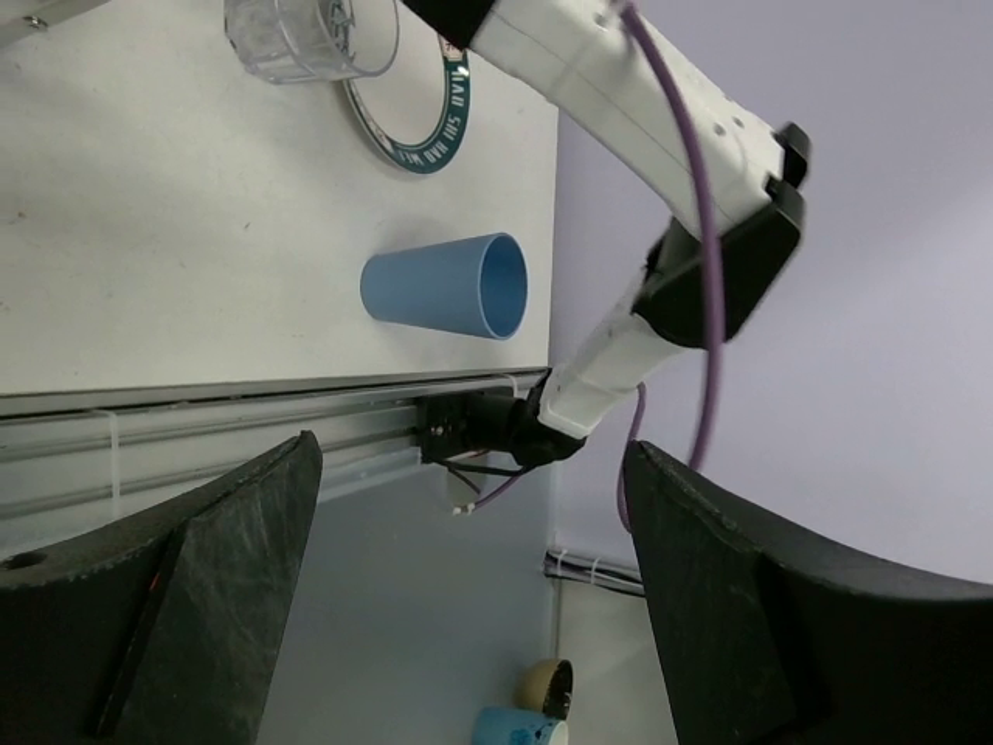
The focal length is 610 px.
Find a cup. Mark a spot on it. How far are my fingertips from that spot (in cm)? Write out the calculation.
Where the fingertips would meet: pixel (470, 448), depth: about 14.9 cm
Cup: pixel (460, 286), depth: about 47.1 cm
Ahead = object depth - fingertip depth = 47.1 - 14.9 = 32.2 cm
Right of the fingertips: about -2.1 cm
Down from the fingertips: about -8.7 cm
Distance = sqrt(ahead^2 + right^2 + down^2) = sqrt(32.2^2 + (-2.1)^2 + (-8.7)^2) = 33.4 cm
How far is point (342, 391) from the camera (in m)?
0.520
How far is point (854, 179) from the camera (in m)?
0.760
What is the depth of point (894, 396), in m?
0.752
